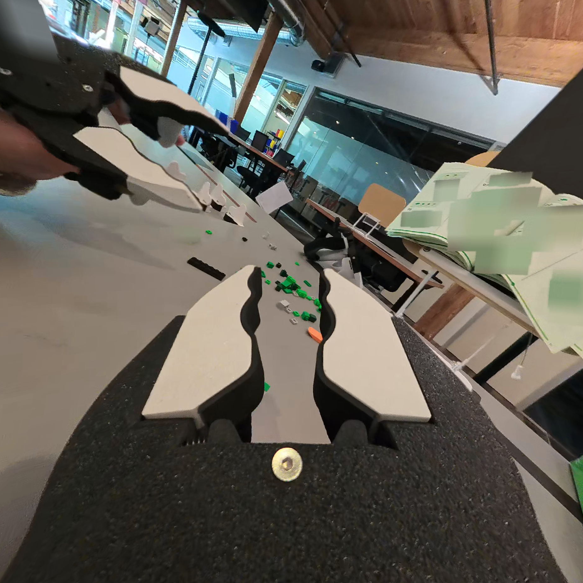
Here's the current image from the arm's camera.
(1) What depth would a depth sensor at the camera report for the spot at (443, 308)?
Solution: About 2.29m.
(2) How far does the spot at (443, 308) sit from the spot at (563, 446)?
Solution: The distance is about 2.13m.
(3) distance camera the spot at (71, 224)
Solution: 0.26m or so.
